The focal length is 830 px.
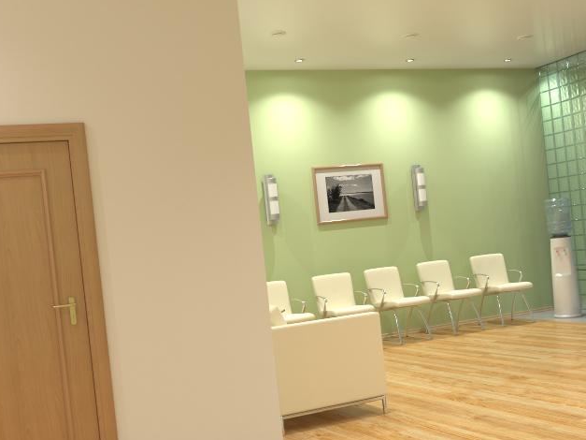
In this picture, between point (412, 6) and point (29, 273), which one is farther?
point (412, 6)

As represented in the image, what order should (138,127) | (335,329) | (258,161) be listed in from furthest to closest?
(258,161), (335,329), (138,127)

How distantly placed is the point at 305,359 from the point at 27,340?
1.98 m

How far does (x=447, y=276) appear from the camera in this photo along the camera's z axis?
34.5ft

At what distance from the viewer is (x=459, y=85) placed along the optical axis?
11.0m

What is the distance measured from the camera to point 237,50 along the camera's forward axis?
522 centimetres

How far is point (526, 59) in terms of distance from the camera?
10.9 m

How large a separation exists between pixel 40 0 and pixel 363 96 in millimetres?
6122

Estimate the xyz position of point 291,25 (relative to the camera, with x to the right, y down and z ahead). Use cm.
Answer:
(-2, -184, 794)

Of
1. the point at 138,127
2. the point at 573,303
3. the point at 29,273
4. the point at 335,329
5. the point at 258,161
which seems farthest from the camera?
the point at 573,303

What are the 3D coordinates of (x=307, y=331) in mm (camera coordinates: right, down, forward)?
(98, 780, 5763)

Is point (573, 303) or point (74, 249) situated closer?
point (74, 249)

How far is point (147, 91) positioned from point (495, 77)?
7.40 meters

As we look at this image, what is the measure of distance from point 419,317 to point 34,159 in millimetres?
6811

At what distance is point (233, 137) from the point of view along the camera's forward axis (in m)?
5.16

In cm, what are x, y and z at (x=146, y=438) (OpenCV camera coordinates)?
(-86, 128, 480)

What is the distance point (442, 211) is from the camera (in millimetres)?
10787

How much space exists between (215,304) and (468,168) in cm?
670

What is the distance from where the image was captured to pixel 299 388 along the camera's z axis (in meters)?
5.71

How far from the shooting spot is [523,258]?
11.3 metres

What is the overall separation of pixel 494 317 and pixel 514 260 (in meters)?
0.84

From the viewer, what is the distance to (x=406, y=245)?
34.5 ft

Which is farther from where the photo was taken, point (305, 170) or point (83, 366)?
point (305, 170)
